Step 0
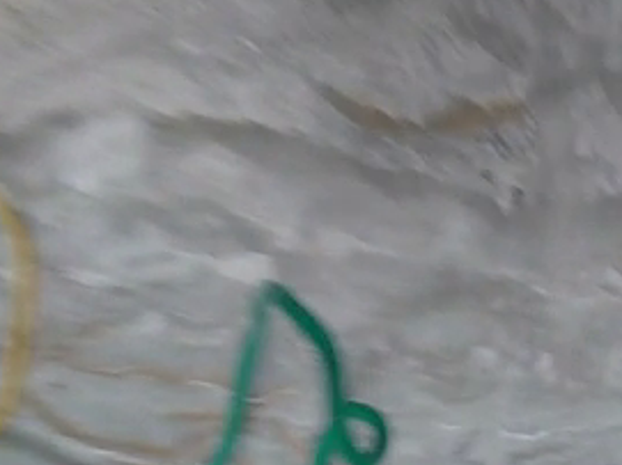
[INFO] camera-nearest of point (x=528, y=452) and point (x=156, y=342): point (x=528, y=452)
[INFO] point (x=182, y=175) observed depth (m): 0.190
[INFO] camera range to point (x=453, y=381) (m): 0.166
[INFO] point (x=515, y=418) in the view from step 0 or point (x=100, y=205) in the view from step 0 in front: point (x=515, y=418) in the view from step 0
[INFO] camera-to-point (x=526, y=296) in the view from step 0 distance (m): 0.158
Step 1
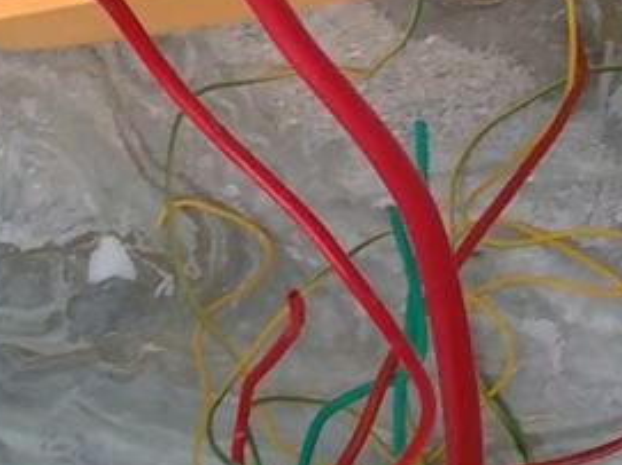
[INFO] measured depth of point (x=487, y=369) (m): 0.270
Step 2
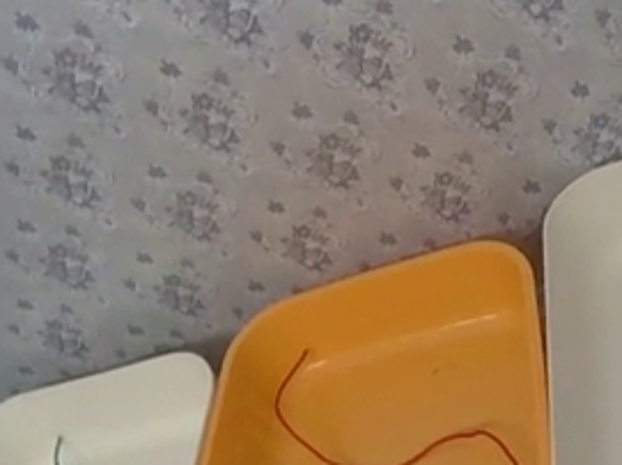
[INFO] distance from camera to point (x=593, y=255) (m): 0.621
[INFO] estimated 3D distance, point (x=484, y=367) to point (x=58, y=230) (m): 0.329
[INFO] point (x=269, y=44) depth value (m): 0.571
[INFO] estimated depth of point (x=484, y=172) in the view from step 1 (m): 0.278
